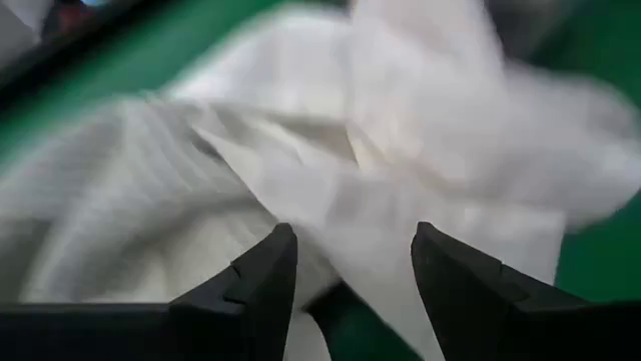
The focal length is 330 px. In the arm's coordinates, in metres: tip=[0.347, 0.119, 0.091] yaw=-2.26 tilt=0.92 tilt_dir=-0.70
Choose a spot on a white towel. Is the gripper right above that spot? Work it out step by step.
White towel: pixel (402, 150)
Where the gripper would land: (349, 258)
Gap right in the image: about 0.026 m
Gap up in the image: about 0.053 m
Image right, in the arm's axes = (cos(yaw), sin(yaw)) = (cos(-2.26), sin(-2.26)) = (-0.636, -0.772)
Image up, in the arm's axes = (-sin(yaw), cos(yaw)) = (0.772, -0.636)
Move = gap right * image right + gap up * image up = 0.026 * (-0.636, -0.772) + 0.053 * (0.772, -0.636) = (0.024, -0.054) m
New position = tip + move = (0.347, 0.119) + (0.024, -0.054) = (0.371, 0.065) m
Length of the move = sqrt(0.024^2 + (-0.054)^2) = 0.059 m
Lined up (within 0.02 m)? 0.059 >= 0.02, so no
